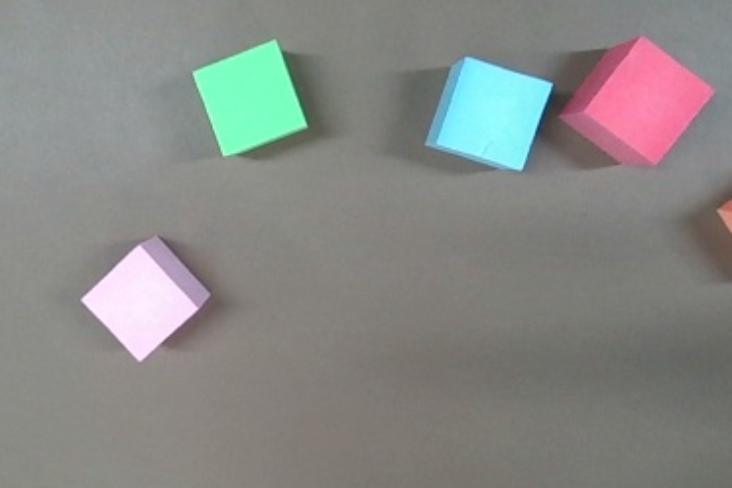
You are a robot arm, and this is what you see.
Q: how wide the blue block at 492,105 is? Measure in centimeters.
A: 6.5 cm.
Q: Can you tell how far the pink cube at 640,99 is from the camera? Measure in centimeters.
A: 49.7 cm.
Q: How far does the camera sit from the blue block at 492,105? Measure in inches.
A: 19.8 in.
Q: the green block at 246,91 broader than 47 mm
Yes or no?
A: Yes.
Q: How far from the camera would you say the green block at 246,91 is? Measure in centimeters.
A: 50.8 cm.
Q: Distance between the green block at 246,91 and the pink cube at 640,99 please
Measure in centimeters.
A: 25.9 cm.
